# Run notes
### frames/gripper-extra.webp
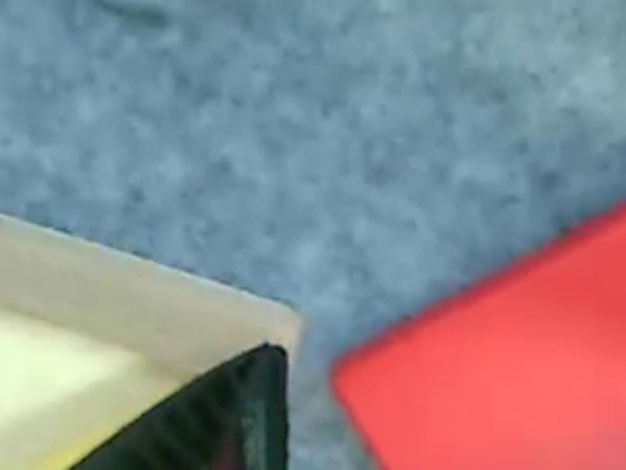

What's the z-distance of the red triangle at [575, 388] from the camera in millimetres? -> 127 mm.
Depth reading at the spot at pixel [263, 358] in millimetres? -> 113 mm.
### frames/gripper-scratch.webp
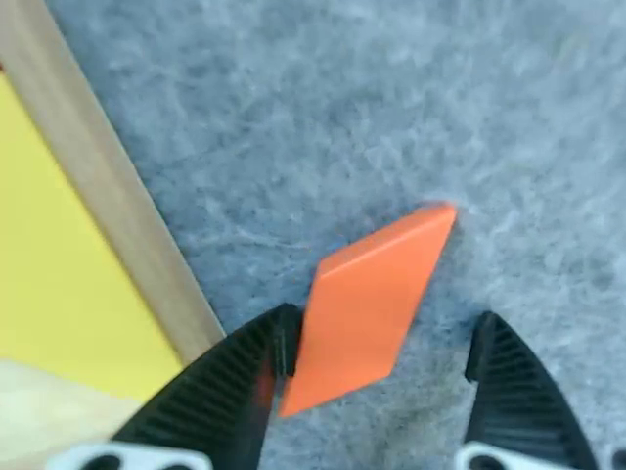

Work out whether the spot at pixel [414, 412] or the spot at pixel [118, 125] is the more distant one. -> The spot at pixel [414, 412].
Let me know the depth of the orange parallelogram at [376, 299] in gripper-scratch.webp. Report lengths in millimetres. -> 103 mm.
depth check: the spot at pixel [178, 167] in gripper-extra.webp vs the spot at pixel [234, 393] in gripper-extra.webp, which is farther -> The spot at pixel [178, 167] in gripper-extra.webp.
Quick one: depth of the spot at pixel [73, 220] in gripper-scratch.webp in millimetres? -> 96 mm.
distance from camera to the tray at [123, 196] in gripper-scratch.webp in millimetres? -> 94 mm.
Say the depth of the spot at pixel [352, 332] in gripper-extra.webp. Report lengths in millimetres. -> 136 mm.
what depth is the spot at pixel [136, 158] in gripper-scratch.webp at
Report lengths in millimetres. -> 99 mm.
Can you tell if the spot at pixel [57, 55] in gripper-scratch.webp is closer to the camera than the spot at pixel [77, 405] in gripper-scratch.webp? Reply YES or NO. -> YES.
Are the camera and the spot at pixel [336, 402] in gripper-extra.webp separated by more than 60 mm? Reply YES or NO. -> YES.
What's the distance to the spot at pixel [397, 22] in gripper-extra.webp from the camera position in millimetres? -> 126 mm.
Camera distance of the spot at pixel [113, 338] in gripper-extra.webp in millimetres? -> 129 mm.
